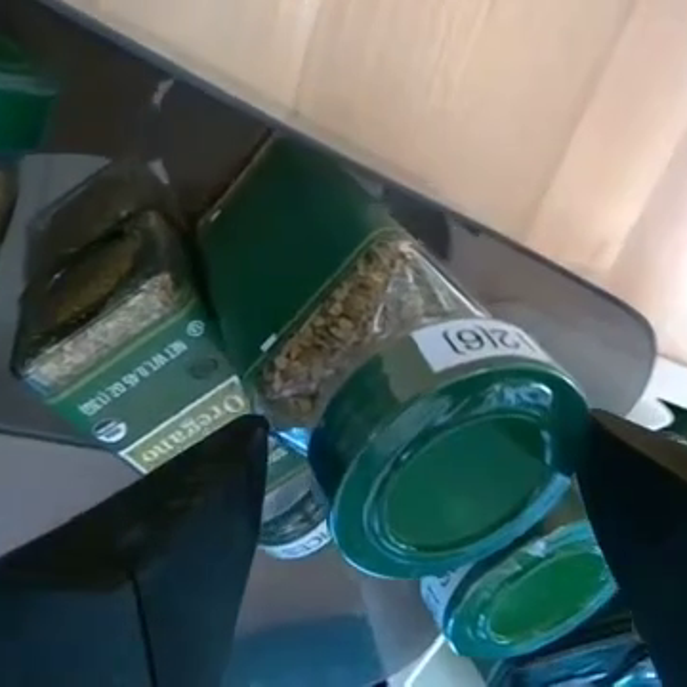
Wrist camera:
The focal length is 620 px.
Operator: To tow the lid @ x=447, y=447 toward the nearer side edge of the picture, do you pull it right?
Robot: Yes.
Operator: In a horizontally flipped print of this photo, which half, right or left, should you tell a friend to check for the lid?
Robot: Left.
